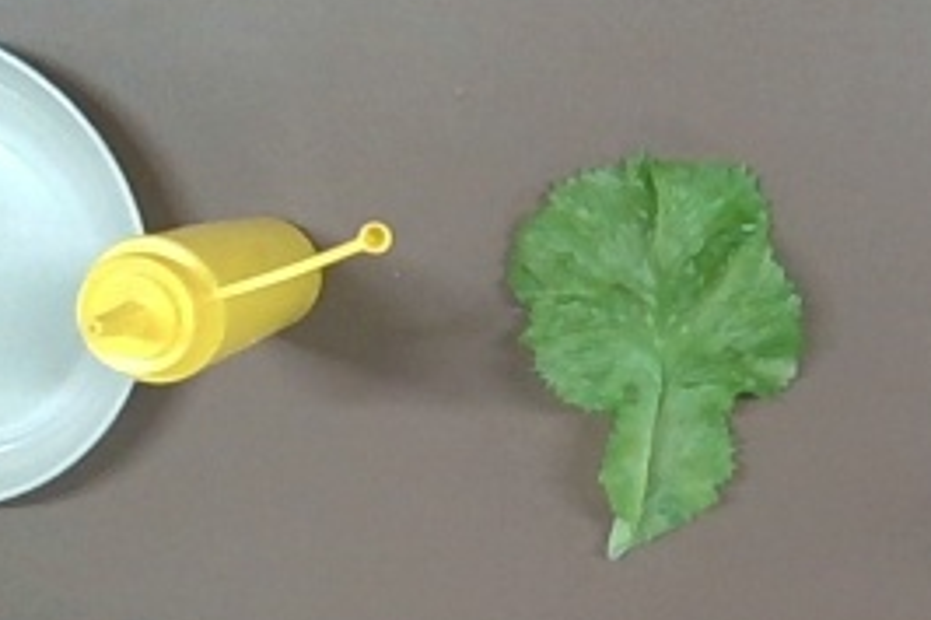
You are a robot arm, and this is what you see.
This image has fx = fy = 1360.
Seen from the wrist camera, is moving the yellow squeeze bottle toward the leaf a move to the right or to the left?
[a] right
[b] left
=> a
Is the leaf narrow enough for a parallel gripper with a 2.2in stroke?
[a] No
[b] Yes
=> a
